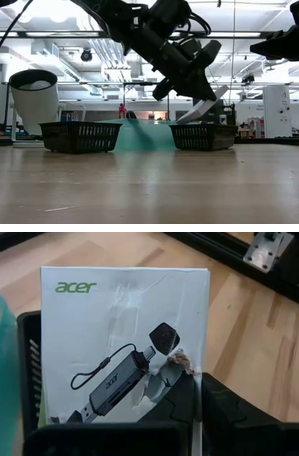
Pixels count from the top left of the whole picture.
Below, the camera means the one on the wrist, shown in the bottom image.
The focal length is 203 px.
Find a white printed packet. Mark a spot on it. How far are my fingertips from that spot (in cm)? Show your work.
Where the fingertips would meet: pixel (196, 381), depth ≈ 11.0 cm
White printed packet: pixel (123, 338), depth ≈ 10.6 cm
Forward = object depth - fingertip depth = 10.6 - 11.0 = -0.4 cm
Right of the fingertips ≈ -3.8 cm
Down from the fingertips ≈ -2.3 cm
Total distance = √(forward² + right² + down²) = √((-0.4)² + (-3.8)² + (-2.3)²) = 4.5 cm
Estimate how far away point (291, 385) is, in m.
0.268
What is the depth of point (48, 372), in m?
0.105
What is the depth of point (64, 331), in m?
0.105
